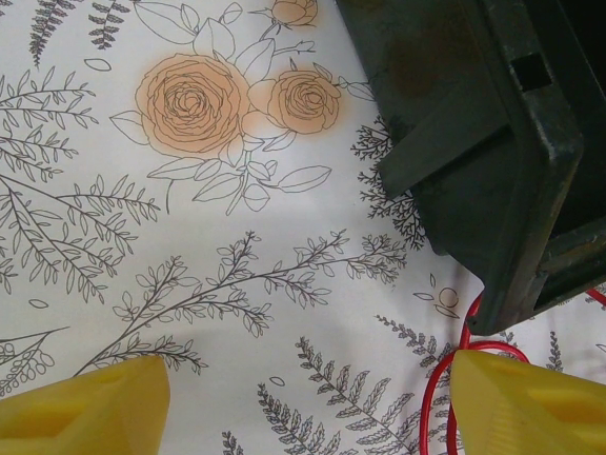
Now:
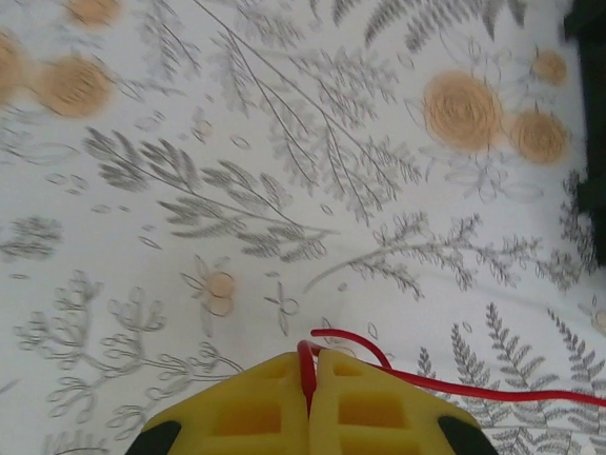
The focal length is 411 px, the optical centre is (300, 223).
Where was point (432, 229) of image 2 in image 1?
[195, 273]
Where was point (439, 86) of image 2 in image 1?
[153, 82]
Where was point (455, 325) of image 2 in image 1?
[259, 386]
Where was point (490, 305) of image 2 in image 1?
[301, 341]
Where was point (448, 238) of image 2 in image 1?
[220, 277]
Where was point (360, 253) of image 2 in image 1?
[103, 345]
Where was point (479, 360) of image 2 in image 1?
[304, 417]
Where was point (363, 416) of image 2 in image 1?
on the gripper
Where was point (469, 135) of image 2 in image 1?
[212, 131]
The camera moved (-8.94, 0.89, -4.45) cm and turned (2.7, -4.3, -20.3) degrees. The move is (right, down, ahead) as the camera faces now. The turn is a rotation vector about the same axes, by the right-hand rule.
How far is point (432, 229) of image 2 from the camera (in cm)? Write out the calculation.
Match in image 1: (195, 273)
Lens distortion: small
Without the rotation = (195, 273) rotated by (-2.7, 4.3, 20.3) degrees = (212, 258)
Parallax in x = 212 - 432 = -220 px
Pixels from centre = 212 - 300 = -88 px
Depth = (focal length × move right - pixels from centre × move ahead) / parallax = (411 × (-8.94) - (-88) × (-4.45)) / (-220) = (-3674.34 - 391.6) / (-220) = -4065.94 / (-220) = 18.5 cm
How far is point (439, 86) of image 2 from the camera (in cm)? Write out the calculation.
Match in image 1: (153, 82)
Lens distortion: small
Without the rotation = (153, 82) rotated by (-2.7, 4.3, 20.3) degrees = (241, 70)
Parallax in x = 241 - 439 = -198 px
Pixels from centre = 241 - 300 = -59 px
Depth = (focal length × move right - pixels from centre × move ahead) / parallax = (411 × (-8.94) - (-59) × (-4.45)) / (-198) = (-3674.34 - 262.55) / (-198) = -3936.89 / (-198) = 19.9 cm
